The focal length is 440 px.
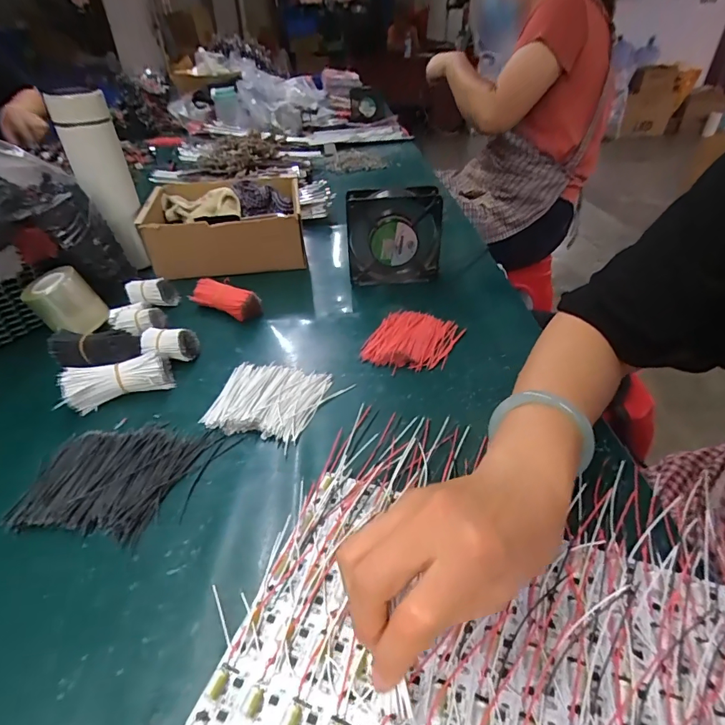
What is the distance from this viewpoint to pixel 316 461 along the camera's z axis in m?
0.362

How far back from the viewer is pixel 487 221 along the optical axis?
3.643ft

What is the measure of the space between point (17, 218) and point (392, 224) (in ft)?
1.332

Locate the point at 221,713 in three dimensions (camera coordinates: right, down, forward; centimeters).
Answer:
(-7.3, 18.3, 22.7)

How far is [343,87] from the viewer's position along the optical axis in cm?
218.0

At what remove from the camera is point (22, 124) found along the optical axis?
3.704 ft

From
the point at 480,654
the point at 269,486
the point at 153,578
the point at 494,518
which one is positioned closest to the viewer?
the point at 494,518

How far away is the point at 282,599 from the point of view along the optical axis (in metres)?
0.273

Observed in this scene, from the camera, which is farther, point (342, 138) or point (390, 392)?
point (342, 138)

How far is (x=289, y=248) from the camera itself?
61.7cm

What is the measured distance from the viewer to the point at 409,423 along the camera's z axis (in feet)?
1.283

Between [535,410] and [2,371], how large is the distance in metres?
0.501

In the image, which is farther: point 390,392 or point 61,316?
point 61,316

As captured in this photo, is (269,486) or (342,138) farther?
(342,138)

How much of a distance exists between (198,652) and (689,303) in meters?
0.414

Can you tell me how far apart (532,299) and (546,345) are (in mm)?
981

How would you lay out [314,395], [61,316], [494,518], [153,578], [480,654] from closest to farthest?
[494,518] → [480,654] → [153,578] → [314,395] → [61,316]

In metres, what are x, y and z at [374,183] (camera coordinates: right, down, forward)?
(0.031, -0.455, 1.111)

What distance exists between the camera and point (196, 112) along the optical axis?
4.595ft

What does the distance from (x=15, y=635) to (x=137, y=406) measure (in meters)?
0.197

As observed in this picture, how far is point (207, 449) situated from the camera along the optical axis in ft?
1.227

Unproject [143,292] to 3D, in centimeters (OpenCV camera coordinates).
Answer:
(-27.3, -8.8, 54.5)

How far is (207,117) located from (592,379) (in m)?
1.503
